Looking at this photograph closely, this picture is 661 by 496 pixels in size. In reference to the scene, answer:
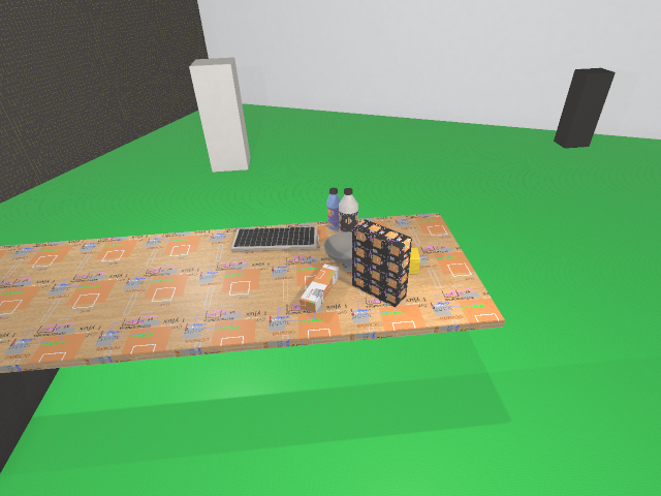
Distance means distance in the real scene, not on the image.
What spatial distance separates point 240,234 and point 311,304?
48.4 cm

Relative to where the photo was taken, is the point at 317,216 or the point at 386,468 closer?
the point at 386,468

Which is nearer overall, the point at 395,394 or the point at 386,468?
the point at 386,468

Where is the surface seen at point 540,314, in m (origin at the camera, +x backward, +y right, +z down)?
(-2.009, 1.057, 0.335)

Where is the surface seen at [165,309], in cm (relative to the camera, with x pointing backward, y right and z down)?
(-118.1, -48.7, 18.2)

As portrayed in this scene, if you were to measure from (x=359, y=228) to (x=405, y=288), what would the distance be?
0.739 ft

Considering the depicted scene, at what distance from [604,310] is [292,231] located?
166.2 centimetres

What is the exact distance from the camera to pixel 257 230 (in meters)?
1.485

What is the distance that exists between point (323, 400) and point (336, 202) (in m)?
0.828

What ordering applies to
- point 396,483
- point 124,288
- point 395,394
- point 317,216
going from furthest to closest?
point 317,216 → point 395,394 → point 396,483 → point 124,288

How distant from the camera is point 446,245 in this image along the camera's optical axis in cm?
139.7

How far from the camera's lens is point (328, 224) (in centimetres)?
150.0

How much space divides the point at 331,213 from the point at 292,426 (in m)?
0.846

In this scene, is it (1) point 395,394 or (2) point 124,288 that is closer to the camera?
(2) point 124,288

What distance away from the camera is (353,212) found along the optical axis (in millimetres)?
1378

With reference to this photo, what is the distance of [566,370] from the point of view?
1.735 meters

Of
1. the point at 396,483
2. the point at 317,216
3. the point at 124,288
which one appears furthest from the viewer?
the point at 317,216

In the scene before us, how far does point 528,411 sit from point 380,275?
97.2 centimetres

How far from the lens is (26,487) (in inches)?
55.71

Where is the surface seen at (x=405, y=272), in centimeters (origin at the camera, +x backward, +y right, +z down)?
(-111.9, 21.0, 6.8)

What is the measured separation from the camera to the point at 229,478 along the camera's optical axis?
1.414 metres

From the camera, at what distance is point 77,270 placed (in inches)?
53.25

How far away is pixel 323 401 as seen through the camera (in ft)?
5.421
